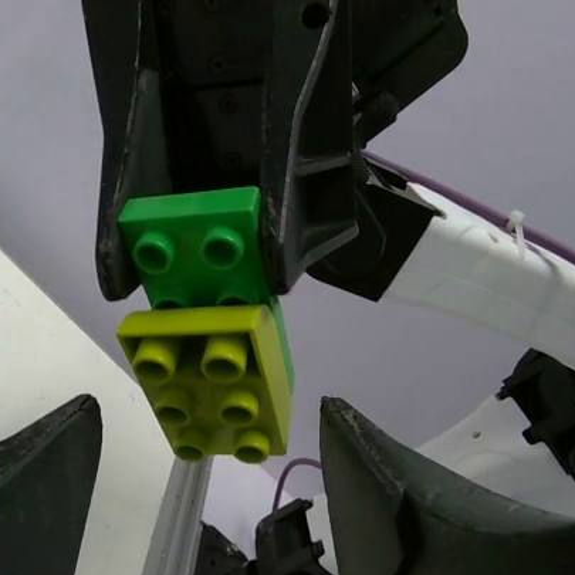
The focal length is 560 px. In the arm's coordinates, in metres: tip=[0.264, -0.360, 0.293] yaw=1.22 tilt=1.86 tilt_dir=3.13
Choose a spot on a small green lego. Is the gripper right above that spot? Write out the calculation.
Small green lego: pixel (207, 365)
Where the gripper would land: (207, 408)
Error right in the image ≈ -0.016 m
Error up in the image ≈ -0.018 m, after correcting for the viewing angle (in raw pixels, the point is above the landing spot)
Image right, in the arm's axes = (cos(yaw), sin(yaw)) = (cos(1.22), sin(1.22)) = (0.344, 0.939)
Image up, in the arm's axes = (-sin(yaw), cos(yaw)) = (-0.939, 0.344)
Move = error right · image right + error up · image up = -0.016 · (0.344, 0.939) + (-0.018) · (-0.939, 0.344) = (0.011, -0.021) m
Target = tip + move = (0.264, -0.360) + (0.011, -0.021) = (0.275, -0.381) m
Distance to move = √(0.011² + (-0.021)²) = 0.024 m
Lined up (within 0.02 m)? 0.024 ≥ 0.02, so no
